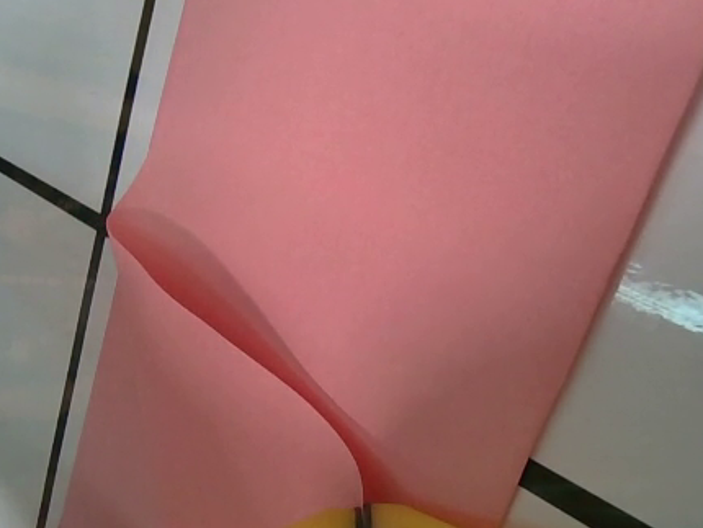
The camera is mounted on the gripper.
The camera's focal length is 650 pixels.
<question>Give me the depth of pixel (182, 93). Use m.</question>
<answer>0.128 metres</answer>
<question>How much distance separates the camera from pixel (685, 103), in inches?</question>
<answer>2.8 inches</answer>
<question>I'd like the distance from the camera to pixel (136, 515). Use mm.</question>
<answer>132 millimetres</answer>
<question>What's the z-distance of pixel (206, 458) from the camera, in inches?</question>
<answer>4.7 inches</answer>
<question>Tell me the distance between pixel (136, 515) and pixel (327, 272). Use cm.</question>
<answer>7.2 centimetres</answer>
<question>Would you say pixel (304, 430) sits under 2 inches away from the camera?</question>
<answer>no</answer>
